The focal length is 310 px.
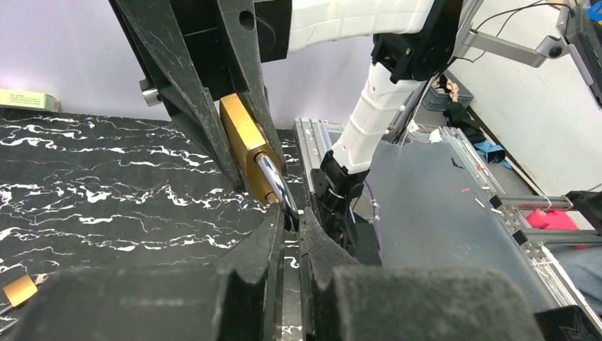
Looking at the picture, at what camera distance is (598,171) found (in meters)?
1.85

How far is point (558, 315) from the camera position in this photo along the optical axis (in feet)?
2.06

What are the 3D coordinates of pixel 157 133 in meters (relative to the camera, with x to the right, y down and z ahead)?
(-0.323, -0.094, 0.714)

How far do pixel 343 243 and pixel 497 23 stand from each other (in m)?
2.76

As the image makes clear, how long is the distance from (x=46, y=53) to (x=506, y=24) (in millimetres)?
2920

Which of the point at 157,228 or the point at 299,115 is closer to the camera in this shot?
the point at 157,228

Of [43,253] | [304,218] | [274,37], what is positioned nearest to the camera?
[304,218]

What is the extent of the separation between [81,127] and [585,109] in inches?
103.53

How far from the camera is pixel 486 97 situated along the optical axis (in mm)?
2580

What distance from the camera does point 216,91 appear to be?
7.74 inches

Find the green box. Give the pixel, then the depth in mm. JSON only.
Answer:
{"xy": [28, 99], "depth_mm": 650}

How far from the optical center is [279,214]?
125mm

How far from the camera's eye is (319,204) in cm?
66.1

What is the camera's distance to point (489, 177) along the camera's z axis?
88.8cm

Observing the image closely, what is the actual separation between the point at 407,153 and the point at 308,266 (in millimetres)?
870

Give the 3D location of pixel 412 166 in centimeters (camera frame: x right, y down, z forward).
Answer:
(32.2, -1.9, 84.6)

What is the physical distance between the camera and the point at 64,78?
672 mm

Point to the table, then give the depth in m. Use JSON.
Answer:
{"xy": [107, 178], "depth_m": 0.603}

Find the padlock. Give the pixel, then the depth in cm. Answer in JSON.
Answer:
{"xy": [244, 138], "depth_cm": 13.9}
